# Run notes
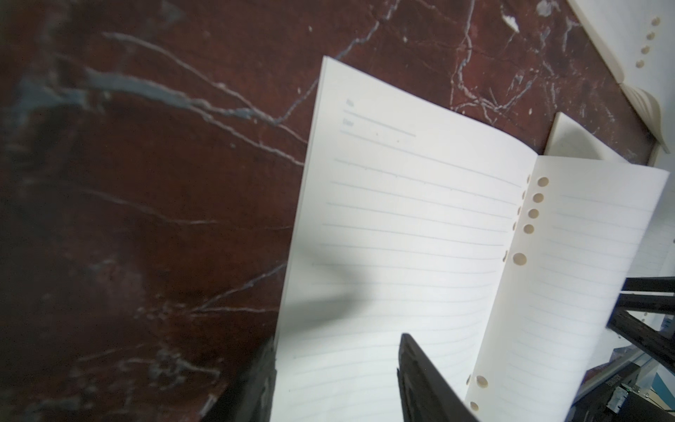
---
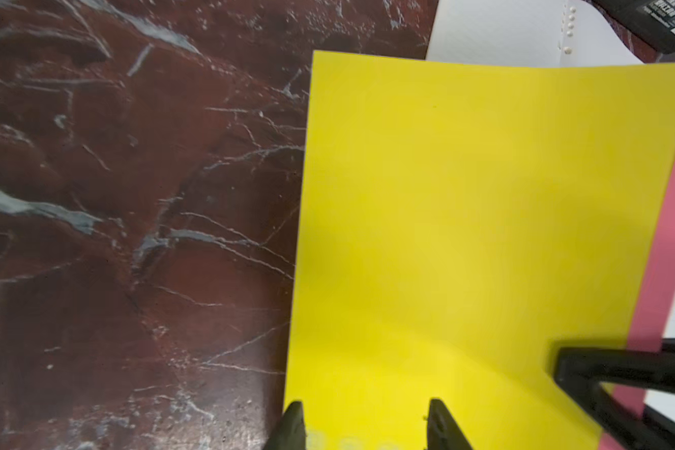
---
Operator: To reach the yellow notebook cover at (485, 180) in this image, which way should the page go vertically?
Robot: down
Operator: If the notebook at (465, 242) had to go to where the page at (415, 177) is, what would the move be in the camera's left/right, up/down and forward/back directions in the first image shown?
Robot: 3.6 cm left, 3.1 cm up and 2.5 cm back
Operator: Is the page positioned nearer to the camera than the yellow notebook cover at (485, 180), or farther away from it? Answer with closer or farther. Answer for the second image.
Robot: farther
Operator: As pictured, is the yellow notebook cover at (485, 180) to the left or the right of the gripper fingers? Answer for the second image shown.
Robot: right
